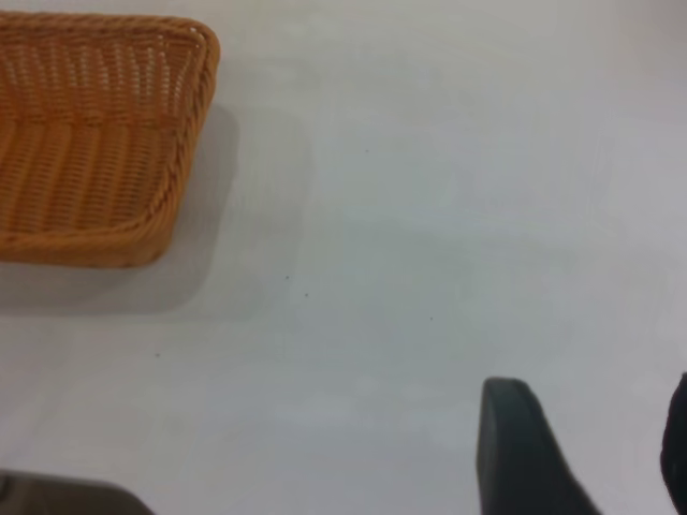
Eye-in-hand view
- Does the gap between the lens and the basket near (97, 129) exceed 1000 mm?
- no
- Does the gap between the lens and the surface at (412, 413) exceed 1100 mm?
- no
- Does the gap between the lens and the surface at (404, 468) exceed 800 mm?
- no
